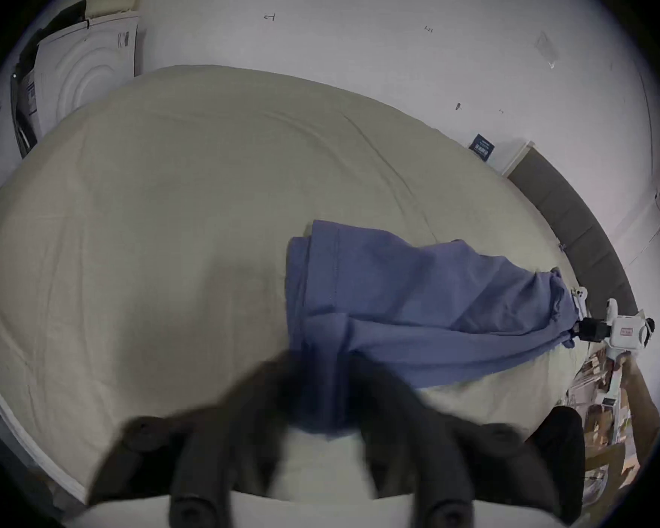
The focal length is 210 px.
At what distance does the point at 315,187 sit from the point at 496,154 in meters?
1.456

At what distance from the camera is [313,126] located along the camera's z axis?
308mm

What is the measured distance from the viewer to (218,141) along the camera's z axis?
0.212 m

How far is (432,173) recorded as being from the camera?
1.194 feet

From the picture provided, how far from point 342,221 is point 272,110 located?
0.288 meters

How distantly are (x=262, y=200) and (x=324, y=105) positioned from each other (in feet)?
1.297

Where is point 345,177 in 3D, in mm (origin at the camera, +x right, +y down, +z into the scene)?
(19, -103, 241)

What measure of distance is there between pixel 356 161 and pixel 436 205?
13.6 cm

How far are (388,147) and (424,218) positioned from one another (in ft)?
0.644

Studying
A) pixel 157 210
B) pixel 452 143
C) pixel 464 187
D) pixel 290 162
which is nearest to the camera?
pixel 157 210

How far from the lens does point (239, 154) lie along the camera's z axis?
0.680ft

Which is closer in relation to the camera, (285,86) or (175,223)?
(175,223)

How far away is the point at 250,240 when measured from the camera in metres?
0.156

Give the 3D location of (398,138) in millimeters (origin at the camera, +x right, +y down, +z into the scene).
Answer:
(162, -293, 427)

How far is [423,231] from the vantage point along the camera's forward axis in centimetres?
23.5

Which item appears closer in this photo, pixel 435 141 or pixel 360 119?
pixel 360 119

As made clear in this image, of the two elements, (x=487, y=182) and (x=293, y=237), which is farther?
(x=487, y=182)

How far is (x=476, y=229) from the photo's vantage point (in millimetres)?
302

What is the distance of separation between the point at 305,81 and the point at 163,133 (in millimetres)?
704

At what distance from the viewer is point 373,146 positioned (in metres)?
0.331

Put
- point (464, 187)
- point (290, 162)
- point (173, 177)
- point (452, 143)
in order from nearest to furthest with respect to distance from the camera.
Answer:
1. point (173, 177)
2. point (290, 162)
3. point (464, 187)
4. point (452, 143)

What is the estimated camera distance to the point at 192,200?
6.14 inches

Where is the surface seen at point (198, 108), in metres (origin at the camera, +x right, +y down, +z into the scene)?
(-0.228, -0.272, 0.257)
